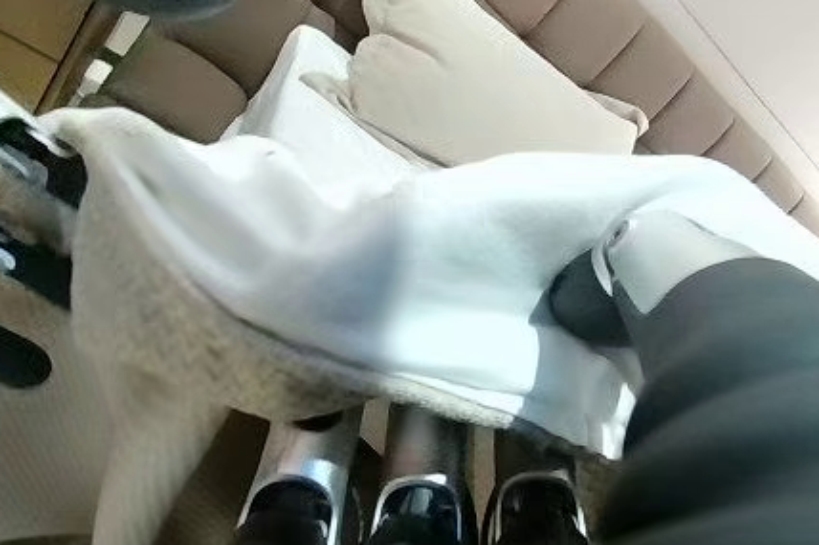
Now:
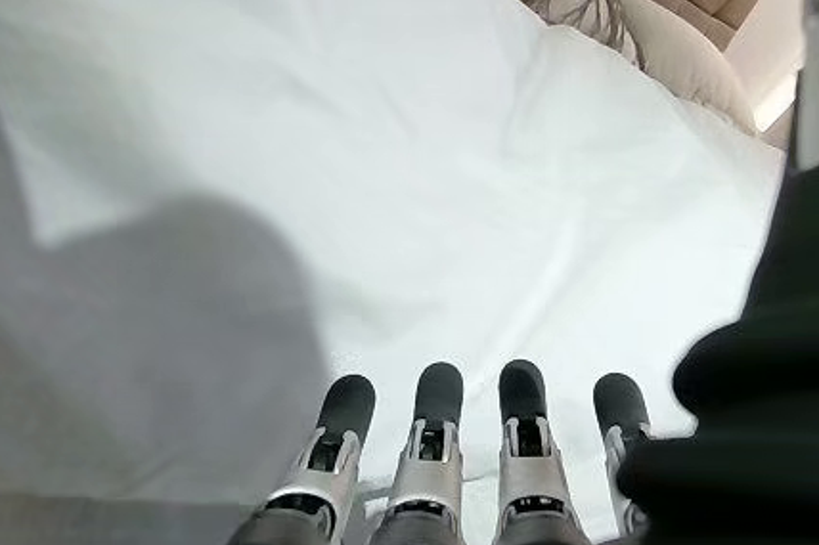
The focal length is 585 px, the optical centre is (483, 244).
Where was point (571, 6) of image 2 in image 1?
hidden
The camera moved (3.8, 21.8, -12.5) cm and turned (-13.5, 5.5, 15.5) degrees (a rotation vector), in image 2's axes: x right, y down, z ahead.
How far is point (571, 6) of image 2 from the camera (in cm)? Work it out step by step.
Match in image 1: hidden, so can't triangulate
Depth ≈ 120.1 cm
